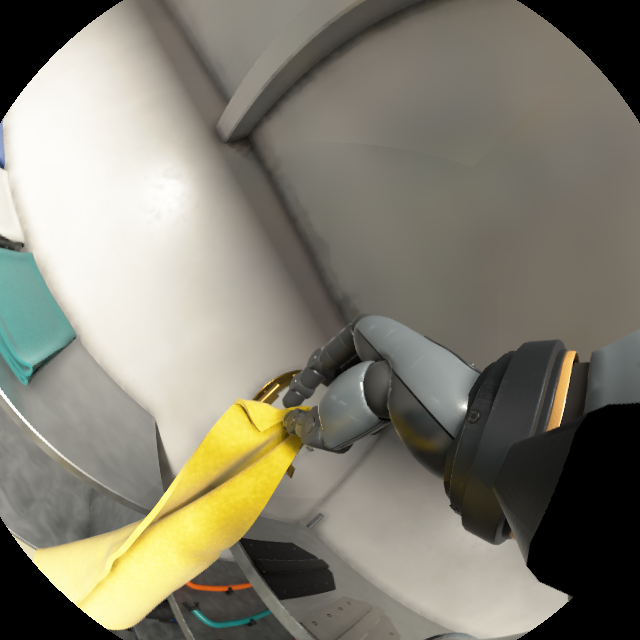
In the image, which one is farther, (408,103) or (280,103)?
(280,103)

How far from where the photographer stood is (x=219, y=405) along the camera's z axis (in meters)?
0.523

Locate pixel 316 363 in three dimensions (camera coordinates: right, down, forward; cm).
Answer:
(-0.2, 3.0, 15.6)

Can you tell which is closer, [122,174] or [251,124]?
[122,174]

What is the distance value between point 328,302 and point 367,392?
61.9cm

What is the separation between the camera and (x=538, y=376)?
32mm

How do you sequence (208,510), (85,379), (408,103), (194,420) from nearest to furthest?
(208,510) → (408,103) → (85,379) → (194,420)

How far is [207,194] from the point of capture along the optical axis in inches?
16.46

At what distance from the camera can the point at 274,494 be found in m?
0.691

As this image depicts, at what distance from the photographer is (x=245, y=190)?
472 mm

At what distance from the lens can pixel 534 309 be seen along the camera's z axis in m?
0.256

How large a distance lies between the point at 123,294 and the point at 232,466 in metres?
0.433

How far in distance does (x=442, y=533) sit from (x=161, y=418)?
1106mm

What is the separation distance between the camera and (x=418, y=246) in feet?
1.210

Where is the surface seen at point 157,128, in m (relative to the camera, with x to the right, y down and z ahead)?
(-0.375, -0.442, 0.289)

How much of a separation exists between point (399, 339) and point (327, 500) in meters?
1.202

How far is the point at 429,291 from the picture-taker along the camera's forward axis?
0.418 metres

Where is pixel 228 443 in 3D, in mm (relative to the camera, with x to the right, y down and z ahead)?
(-65, 88, 135)

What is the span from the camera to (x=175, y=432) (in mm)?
450

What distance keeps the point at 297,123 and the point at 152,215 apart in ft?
1.162

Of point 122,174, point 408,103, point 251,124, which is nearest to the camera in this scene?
point 408,103

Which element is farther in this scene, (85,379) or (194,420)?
(194,420)

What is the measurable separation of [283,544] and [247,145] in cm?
120.4
